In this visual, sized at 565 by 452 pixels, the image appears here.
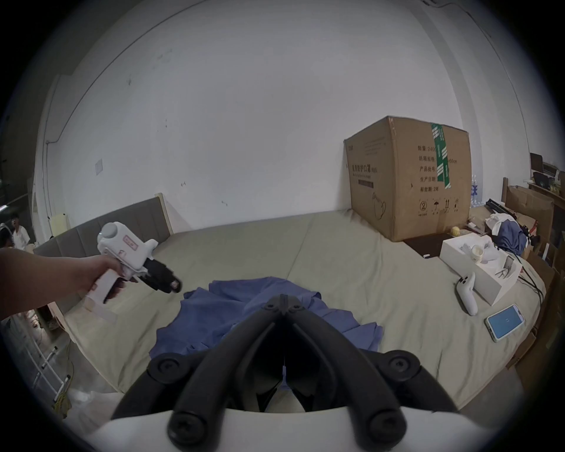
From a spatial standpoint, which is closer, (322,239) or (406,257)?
(406,257)

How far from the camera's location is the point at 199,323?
1.090 feet

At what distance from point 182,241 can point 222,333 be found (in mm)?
937

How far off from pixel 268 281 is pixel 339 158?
3.231ft

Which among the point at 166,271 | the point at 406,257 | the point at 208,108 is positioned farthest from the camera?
the point at 208,108

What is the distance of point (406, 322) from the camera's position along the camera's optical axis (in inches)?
9.89

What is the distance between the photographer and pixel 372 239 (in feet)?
2.118

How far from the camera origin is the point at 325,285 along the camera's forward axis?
43.1 centimetres

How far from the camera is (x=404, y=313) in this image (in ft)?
0.897

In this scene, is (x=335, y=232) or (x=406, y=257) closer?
(x=406, y=257)

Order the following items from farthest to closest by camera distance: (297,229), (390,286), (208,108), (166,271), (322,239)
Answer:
(208,108)
(297,229)
(322,239)
(390,286)
(166,271)

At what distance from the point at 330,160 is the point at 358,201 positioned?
351mm

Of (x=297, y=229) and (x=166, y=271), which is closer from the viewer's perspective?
(x=166, y=271)

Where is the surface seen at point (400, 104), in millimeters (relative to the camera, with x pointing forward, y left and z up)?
(869, -944, 971)

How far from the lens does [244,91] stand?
0.942 meters

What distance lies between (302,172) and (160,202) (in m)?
1.204

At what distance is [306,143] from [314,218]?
1.709 ft

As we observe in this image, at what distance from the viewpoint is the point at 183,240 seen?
40.90 inches

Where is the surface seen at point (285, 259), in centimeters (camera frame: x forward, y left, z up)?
(60.8, -1.2, -12.0)

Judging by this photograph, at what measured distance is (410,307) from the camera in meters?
0.282

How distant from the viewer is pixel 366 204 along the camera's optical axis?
2.791 ft

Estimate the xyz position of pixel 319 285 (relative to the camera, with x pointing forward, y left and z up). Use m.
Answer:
(0.435, -0.101, -0.163)

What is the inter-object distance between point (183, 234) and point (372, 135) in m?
1.421
